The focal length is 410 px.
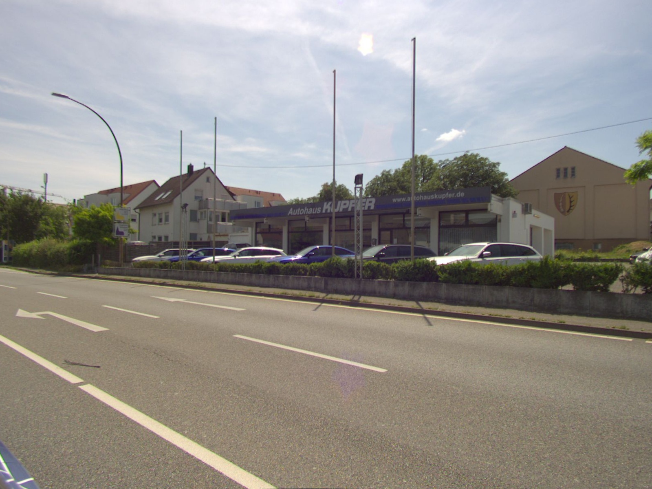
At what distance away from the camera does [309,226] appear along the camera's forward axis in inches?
1188

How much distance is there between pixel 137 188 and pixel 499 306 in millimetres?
71801

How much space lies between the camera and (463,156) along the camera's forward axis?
155 ft

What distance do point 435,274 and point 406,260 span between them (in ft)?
2.84

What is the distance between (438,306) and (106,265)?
22.4 m

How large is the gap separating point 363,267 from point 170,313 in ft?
18.4

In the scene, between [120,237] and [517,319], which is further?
[120,237]

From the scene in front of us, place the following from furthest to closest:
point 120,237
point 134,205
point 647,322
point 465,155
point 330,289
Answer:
point 134,205 > point 465,155 > point 120,237 > point 330,289 > point 647,322

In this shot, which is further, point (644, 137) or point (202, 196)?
point (202, 196)

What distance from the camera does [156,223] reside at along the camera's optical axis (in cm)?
5115

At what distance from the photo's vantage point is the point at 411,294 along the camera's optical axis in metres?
10.7

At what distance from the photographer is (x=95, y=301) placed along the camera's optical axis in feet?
39.7

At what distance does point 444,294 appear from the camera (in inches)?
399

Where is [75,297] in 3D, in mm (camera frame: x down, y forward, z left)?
(1715, 13416, 8398)

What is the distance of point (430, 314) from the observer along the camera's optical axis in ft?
29.0

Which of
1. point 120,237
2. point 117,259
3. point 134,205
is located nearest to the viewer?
point 120,237

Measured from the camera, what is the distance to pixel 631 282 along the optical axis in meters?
7.95

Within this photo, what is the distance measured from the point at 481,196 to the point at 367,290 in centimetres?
1078

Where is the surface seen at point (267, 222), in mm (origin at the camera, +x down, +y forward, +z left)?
(-1543, 29516, 4267)

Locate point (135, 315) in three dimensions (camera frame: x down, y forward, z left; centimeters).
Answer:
(159, 924, 439)

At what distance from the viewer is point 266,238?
34.8 meters

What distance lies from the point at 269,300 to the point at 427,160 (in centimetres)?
6286

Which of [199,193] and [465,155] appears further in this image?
[199,193]
